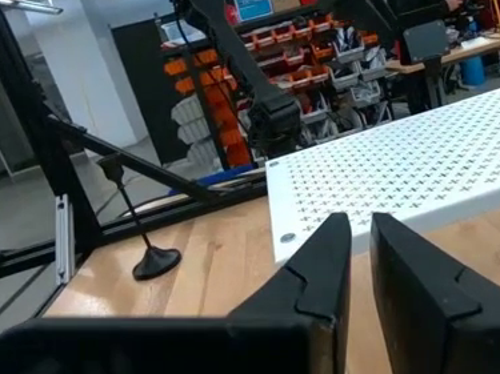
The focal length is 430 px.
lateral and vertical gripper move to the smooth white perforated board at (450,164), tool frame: 83 millimeters to the right; 57 millimeters down.
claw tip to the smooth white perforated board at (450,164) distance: 210 millimeters.
